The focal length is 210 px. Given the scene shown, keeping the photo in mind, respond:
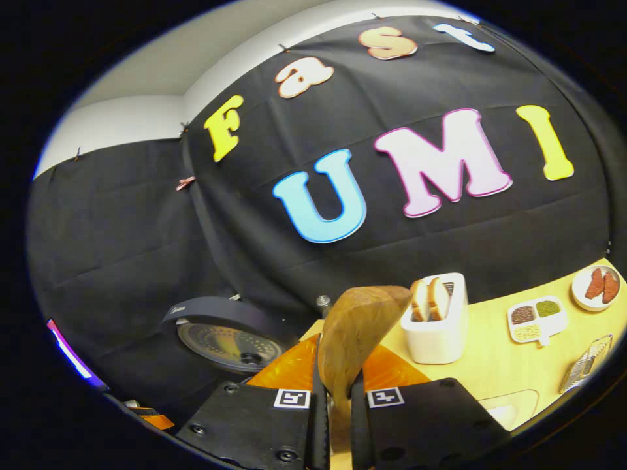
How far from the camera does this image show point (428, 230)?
556 mm

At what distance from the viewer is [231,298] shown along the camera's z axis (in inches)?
37.89

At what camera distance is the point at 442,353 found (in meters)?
0.312

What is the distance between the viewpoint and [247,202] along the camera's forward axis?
0.841 m

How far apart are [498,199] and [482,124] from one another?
0.270m

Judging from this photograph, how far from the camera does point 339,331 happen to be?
7.0 centimetres

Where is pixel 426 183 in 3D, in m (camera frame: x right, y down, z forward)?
(0.317, -0.172, 0.524)

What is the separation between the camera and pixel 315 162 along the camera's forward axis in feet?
2.171

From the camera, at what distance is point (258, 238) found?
0.844 metres

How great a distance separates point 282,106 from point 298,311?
97.9 centimetres

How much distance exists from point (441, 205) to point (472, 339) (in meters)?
0.431

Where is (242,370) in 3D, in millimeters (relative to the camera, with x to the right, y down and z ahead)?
(-160, 320, 339)

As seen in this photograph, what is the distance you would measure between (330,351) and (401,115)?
0.672 m

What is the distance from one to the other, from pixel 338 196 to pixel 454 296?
469 millimetres

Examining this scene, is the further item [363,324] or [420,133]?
[420,133]

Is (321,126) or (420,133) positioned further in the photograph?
(321,126)

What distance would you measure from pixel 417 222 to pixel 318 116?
1.678ft

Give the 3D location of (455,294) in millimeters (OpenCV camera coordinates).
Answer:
(303, 145, 362)

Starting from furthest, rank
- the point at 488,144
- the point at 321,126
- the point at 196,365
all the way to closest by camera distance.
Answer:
1. the point at 196,365
2. the point at 321,126
3. the point at 488,144

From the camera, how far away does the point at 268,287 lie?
90.4 centimetres

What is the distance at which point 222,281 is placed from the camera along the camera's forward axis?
0.958 meters

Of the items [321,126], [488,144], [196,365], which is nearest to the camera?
[488,144]

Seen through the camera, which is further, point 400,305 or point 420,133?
point 420,133
